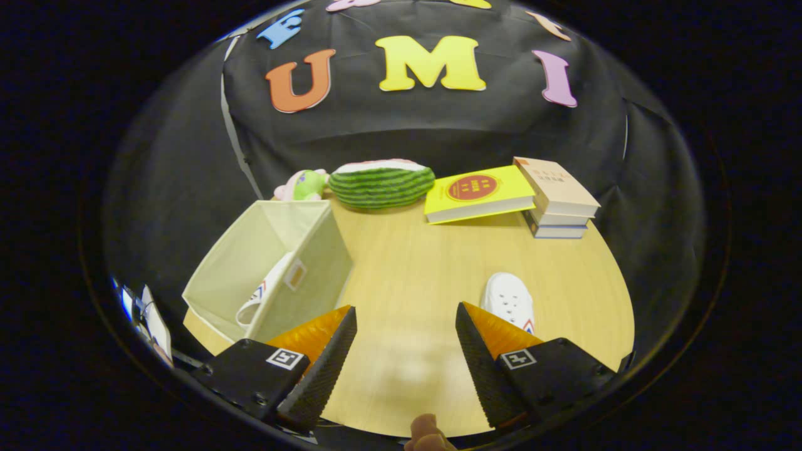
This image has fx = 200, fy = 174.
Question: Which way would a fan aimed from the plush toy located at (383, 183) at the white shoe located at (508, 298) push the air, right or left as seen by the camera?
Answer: Right.

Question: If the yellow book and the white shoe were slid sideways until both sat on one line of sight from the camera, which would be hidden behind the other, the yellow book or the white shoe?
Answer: The yellow book.

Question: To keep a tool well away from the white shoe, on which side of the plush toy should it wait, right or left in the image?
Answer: Left.

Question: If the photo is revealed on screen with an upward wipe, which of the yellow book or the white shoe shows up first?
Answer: The white shoe.

